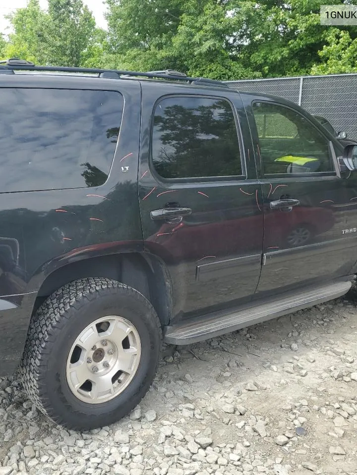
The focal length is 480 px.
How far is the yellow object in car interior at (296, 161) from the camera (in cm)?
356.2
